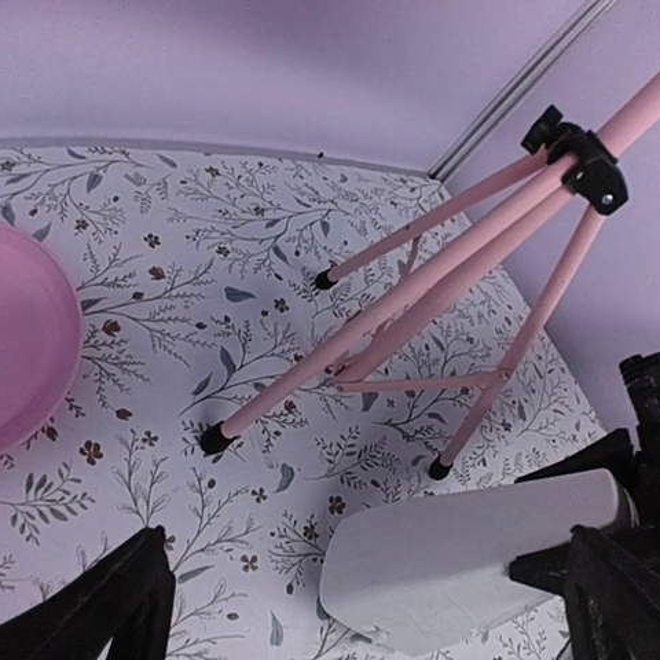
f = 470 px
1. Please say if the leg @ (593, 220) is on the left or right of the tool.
right
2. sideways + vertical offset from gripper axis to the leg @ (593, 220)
right 13.6 cm, up 3.3 cm
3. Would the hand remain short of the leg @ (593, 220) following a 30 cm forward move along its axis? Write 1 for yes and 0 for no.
0
